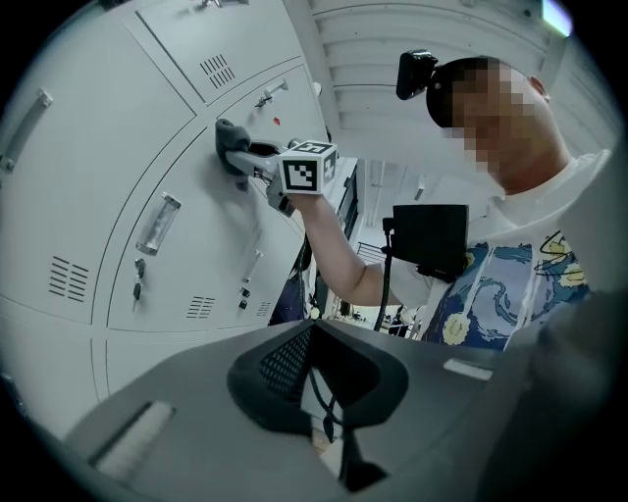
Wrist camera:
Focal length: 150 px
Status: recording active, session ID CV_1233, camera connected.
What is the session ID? CV_1233
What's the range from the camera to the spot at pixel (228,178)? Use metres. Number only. 0.29
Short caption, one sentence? A person holds a gripper with a marker cube against a light-coloured metal cabinet.
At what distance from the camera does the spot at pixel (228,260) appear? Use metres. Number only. 0.36
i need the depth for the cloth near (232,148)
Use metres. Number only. 0.21
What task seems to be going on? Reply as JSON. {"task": "using a hand-held gripper on a cabinet door"}
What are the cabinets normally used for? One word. Storage
